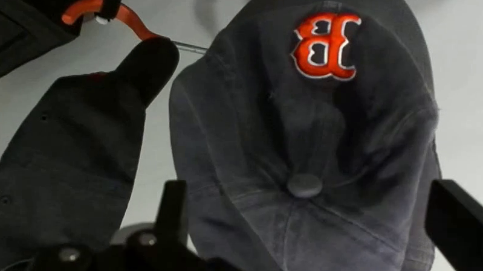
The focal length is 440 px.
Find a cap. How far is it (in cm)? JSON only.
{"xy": [57, 197], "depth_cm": 34.8}
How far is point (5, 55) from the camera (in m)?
1.266
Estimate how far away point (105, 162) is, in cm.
36.5
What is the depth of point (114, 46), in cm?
123.1
